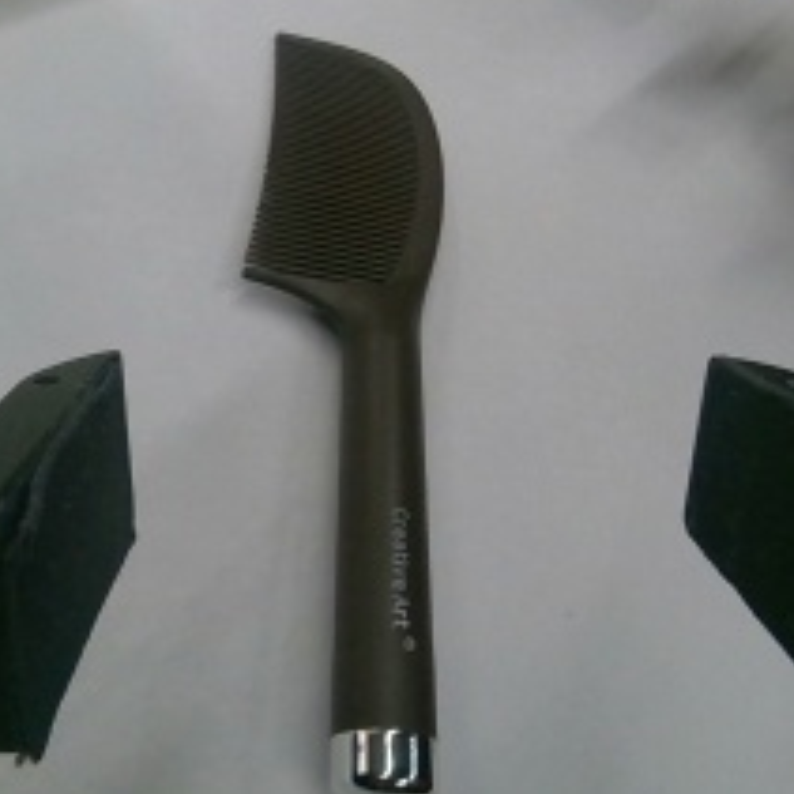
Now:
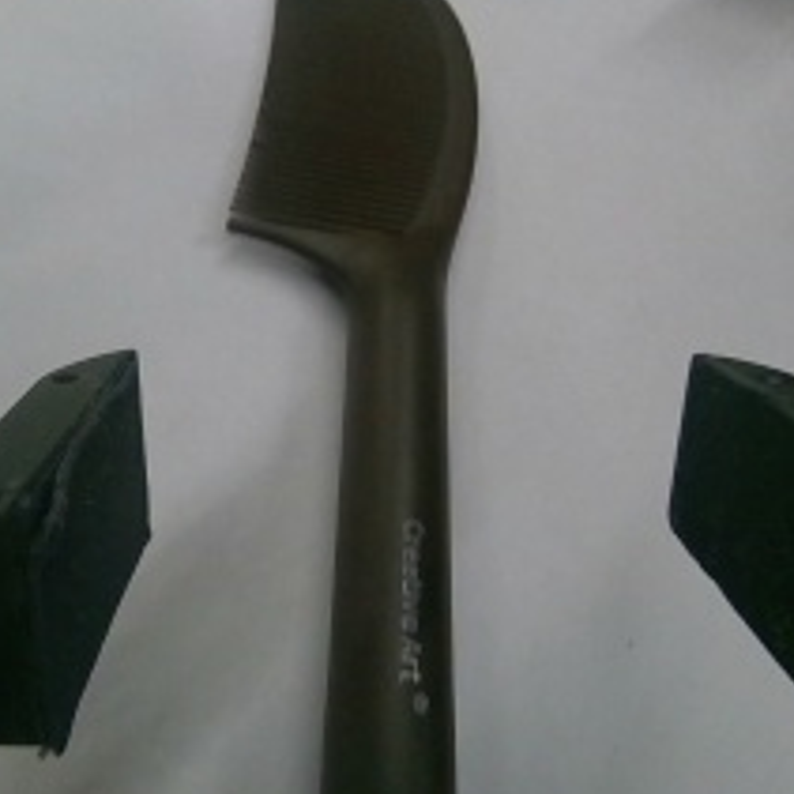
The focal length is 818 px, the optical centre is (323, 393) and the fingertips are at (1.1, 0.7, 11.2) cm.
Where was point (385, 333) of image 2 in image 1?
[373, 365]
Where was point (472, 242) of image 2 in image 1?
[440, 290]
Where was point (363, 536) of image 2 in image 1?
[359, 521]
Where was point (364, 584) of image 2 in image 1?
[361, 557]
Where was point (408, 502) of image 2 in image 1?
[396, 493]
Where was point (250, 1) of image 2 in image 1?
[252, 83]
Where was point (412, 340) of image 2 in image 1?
[395, 370]
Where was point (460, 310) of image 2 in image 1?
[431, 346]
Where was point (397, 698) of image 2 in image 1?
[390, 639]
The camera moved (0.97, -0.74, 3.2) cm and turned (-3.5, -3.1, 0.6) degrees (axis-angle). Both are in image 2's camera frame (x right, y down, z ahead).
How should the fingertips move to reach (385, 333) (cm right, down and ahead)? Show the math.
In image 1: (373, 365)
Lens distortion: small
Without the rotation = (373, 365) rotated by (3.5, 3.1, -0.6) degrees = (417, 314)
Disparity in x = 417 - 385 = 32 px
Pixels from centre = 417 - 323 = 94 px
Depth = (focal length * move right - pixels from centre * move ahead) / disparity = (818 * 0.97 - 94 * 3.2) / 32 = (793.46 - 300.8) / 32 = 492.66 / 32 = 15.4 cm
Right of the camera = (x - centre x) * depth / focal length = (385 - 323) * 15.4 / 818 = 1.2 cm
Down from the camera = (y - centre y) * depth / focal length = (333 - 393) * 15.4 / 818 = -1.1 cm
From the fingertips = (right, down, depth) - fingertips = (1.2, -1.1, 15.4) - (1.1, 0.7, 11.2) = (0.1, -1.8, 4.2) cm
Is that point where the fingertips would close? no
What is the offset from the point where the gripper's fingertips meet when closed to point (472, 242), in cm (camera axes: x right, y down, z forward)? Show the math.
In image 1: (440, 290)
Lens distortion: small
Without the rotation = (440, 290) rotated by (3.5, 3.1, -0.6) degrees = (486, 236)
Disparity in x = 486 - 472 = 14 px
Pixels from centre = 486 - 323 = 163 px
Depth = (focal length * move right - pixels from centre * move ahead) / disparity = (818 * 0.97 - 163 * 3.2) / 14 = (793.46 - 521.6) / 14 = 271.86 / 14 = 19.4 cm
Right of the camera = (x - centre x) * depth / focal length = (472 - 323) * 19.4 / 818 = 3.5 cm
Down from the camera = (y - centre y) * depth / focal length = (242 - 393) * 19.4 / 818 = -3.6 cm
From the fingertips = (right, down, depth) - fingertips = (3.5, -3.6, 19.4) - (1.1, 0.7, 11.2) = (2.4, -4.3, 8.2) cm
Is that point where the fingertips would close? no
